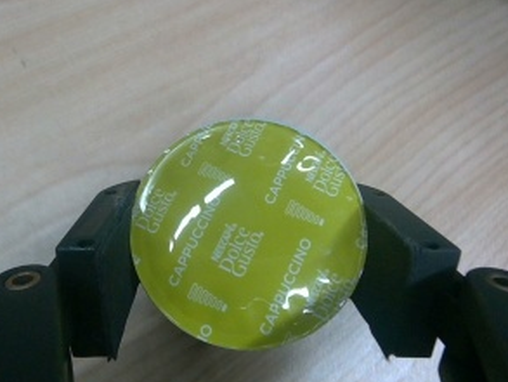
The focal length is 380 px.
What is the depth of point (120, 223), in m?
0.079
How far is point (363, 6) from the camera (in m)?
0.178
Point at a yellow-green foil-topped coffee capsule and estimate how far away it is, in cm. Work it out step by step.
Position in the image: (248, 226)
Endpoints: (132, 234), (364, 234)
Size in pixels = 364 - 132 = 232 px
Physical size ≈ 4.7 cm
Depth = focal length · physical size / size in pixels = 380 · 4.7 / 232 = 7.7 cm
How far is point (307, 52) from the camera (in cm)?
16.7
